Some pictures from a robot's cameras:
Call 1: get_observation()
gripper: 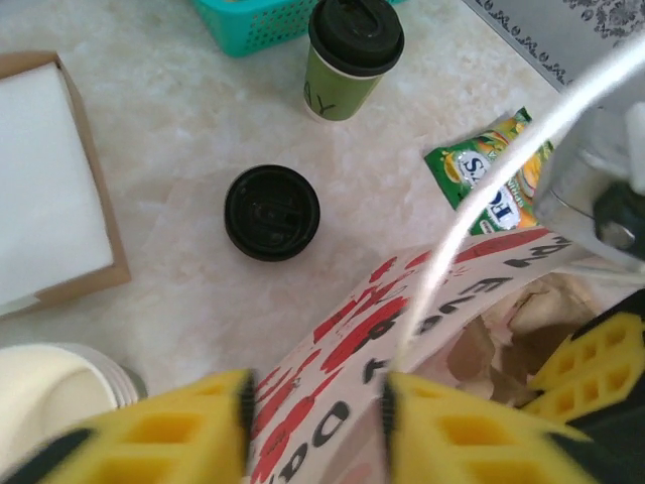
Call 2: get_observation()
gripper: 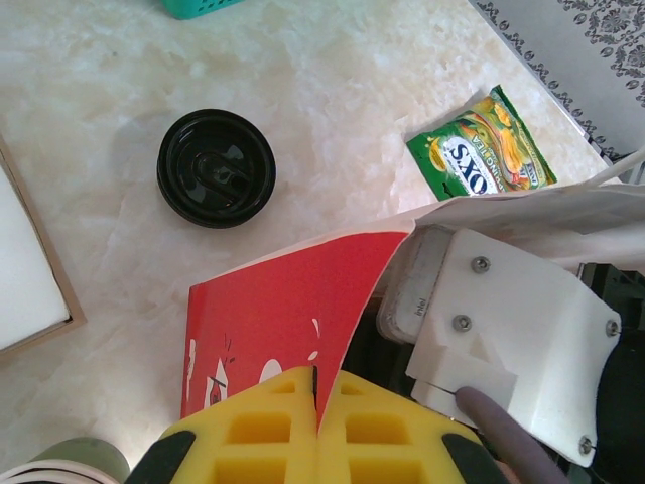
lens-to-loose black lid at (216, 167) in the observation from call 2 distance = 31.8 centimeters
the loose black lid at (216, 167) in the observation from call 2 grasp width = 9.0 centimeters
